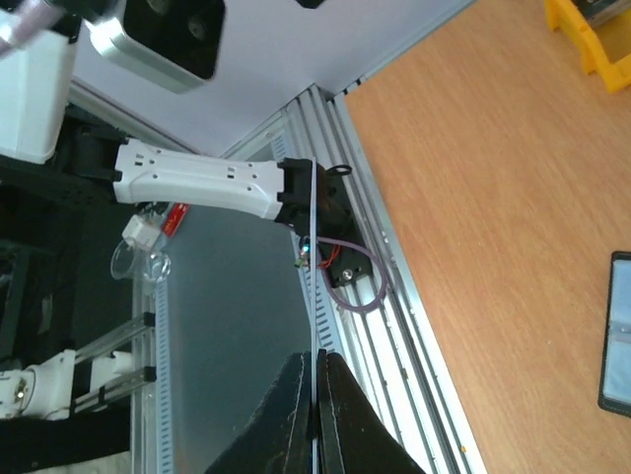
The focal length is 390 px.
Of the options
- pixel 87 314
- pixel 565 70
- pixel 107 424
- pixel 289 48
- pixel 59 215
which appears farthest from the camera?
pixel 59 215

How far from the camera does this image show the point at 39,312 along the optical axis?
123.15 inches

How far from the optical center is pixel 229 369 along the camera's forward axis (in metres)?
0.656

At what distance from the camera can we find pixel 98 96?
68.2 centimetres

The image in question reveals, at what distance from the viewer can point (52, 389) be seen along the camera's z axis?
85.7 centimetres

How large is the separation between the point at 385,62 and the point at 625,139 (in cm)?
41.3

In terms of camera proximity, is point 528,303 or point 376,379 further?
point 376,379

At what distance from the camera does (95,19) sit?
0.139 m

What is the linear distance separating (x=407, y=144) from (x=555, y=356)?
1.134 feet

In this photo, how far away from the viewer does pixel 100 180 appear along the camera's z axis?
41.2 centimetres

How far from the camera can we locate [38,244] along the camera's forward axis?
3.220 m

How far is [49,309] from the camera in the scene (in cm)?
301.3

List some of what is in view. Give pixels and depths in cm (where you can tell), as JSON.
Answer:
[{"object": "card", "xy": [314, 297]}, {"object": "holder", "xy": [620, 331], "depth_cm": 37.2}]

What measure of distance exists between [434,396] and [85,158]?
18.79 inches

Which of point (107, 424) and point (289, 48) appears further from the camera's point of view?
point (107, 424)

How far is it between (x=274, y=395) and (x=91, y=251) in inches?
128.68

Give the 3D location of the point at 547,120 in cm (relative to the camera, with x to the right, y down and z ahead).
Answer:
(29.5, -14.2, 48.2)

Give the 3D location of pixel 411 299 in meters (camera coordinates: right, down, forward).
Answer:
(0.131, 0.087, 0.514)
